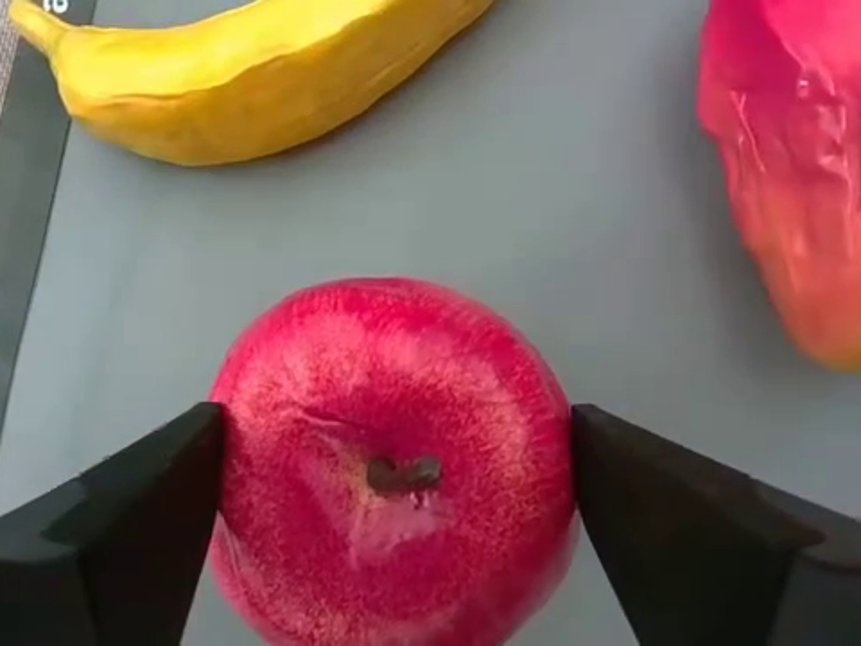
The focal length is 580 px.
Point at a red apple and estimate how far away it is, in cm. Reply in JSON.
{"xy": [393, 541], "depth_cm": 9.4}
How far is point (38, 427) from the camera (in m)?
0.173
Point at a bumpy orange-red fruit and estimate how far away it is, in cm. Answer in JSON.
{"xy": [808, 60], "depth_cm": 12.0}
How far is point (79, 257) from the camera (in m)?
0.178
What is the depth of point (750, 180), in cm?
13.7
